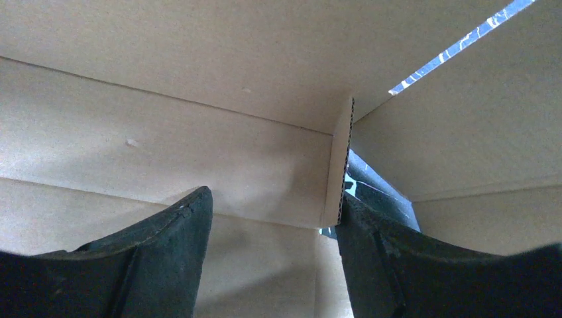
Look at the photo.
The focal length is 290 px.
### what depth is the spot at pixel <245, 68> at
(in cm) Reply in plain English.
In camera coordinates, the spot at pixel <245, 68> has a depth of 11.5 cm.

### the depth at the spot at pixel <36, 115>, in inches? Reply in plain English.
From the lens, the spot at pixel <36, 115> is about 5.2 in away.

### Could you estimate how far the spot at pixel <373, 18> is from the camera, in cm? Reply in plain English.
The z-distance from the camera to the spot at pixel <373, 18> is 8.4 cm.

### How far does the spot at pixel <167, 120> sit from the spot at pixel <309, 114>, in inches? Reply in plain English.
The spot at pixel <167, 120> lies at a distance from the spot at pixel <309, 114> of about 2.8 in.

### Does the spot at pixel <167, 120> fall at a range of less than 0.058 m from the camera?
No.

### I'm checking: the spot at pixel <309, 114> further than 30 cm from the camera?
No.

